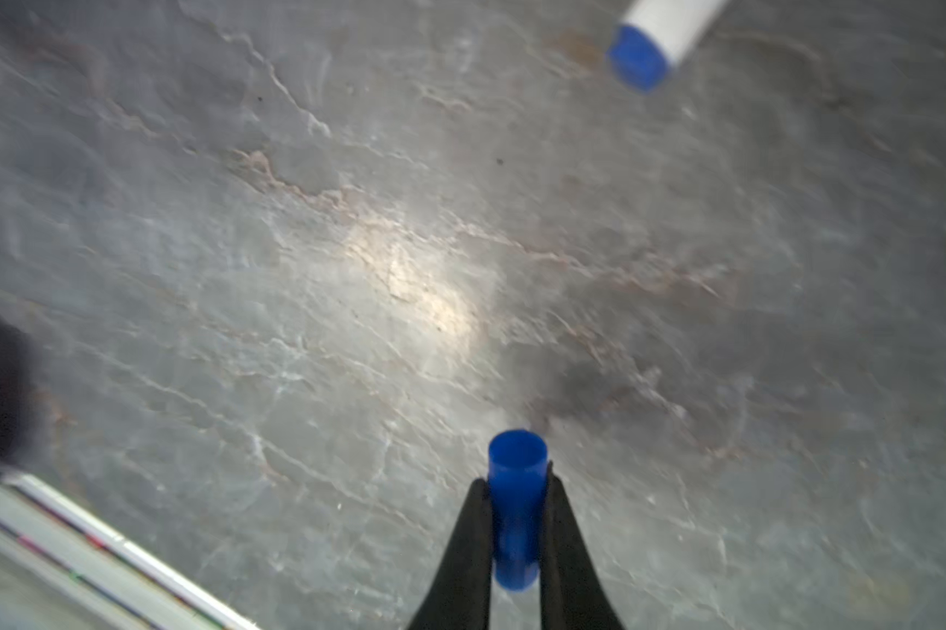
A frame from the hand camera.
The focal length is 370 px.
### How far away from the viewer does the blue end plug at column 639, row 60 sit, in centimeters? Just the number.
7.6

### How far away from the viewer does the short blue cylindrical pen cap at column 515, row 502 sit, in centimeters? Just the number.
7.8

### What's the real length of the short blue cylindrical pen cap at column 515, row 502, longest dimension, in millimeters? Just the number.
38

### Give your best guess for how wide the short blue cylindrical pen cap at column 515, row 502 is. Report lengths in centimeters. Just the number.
1.1

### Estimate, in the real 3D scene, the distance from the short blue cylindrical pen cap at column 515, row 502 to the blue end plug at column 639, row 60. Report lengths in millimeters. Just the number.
91

